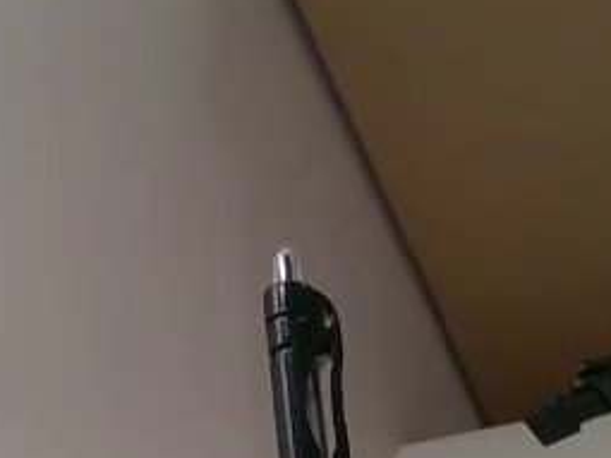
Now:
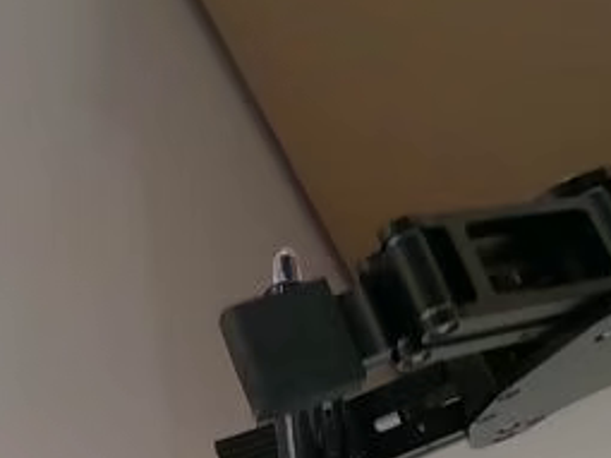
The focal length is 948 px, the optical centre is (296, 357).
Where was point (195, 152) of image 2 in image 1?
[291, 166]
